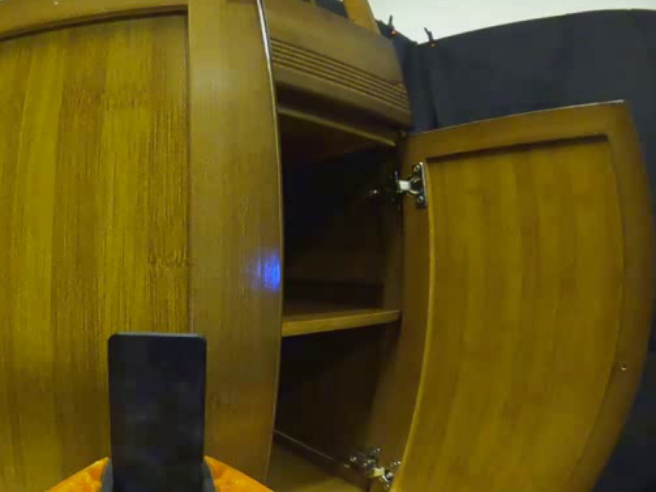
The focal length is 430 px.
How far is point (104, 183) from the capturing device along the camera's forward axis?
0.496 ft

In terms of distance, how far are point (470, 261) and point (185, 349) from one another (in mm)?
352

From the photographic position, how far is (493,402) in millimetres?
372

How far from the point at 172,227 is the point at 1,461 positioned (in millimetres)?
158

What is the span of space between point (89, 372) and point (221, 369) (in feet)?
0.198

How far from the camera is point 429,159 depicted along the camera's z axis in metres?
0.437

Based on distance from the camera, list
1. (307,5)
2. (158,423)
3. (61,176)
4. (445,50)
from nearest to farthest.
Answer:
(158,423), (61,176), (307,5), (445,50)

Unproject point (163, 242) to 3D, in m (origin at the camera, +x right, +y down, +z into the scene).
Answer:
(-0.064, -0.002, 0.153)

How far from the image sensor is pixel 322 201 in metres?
0.561

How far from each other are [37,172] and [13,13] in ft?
0.332

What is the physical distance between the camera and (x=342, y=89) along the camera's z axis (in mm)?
381

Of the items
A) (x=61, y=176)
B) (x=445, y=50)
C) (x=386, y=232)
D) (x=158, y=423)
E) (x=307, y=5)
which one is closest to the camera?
(x=158, y=423)

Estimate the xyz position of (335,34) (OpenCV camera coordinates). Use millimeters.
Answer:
(31, -249, 396)

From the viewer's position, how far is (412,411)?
16.89 inches

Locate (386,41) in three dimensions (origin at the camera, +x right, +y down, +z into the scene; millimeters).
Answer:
(99, -280, 464)

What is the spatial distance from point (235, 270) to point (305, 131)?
0.294 metres

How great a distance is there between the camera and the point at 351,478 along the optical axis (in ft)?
1.598

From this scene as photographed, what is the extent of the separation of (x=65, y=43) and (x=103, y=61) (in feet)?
0.079

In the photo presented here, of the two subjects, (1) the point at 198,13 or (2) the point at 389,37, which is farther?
(2) the point at 389,37

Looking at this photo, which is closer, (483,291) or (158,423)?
(158,423)

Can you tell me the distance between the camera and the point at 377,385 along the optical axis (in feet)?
1.564

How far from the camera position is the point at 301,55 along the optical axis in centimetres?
35.3

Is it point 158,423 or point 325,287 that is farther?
point 325,287
